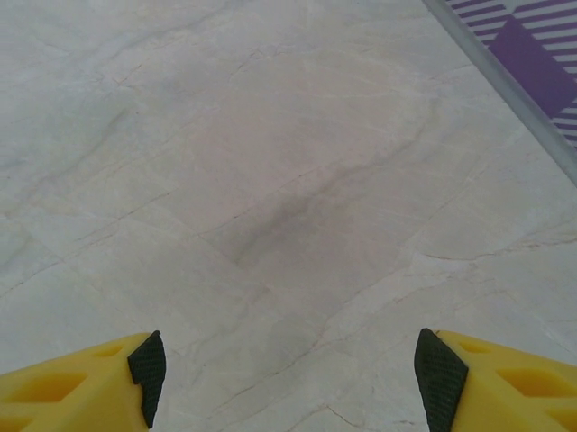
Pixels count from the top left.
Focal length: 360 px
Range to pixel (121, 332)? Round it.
18 cm
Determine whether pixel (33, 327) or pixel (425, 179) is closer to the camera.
Pixel (33, 327)
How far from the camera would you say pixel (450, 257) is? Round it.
20 cm
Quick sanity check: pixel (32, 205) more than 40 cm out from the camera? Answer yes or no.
No
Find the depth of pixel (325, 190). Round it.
21 cm
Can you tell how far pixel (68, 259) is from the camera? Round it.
20 cm
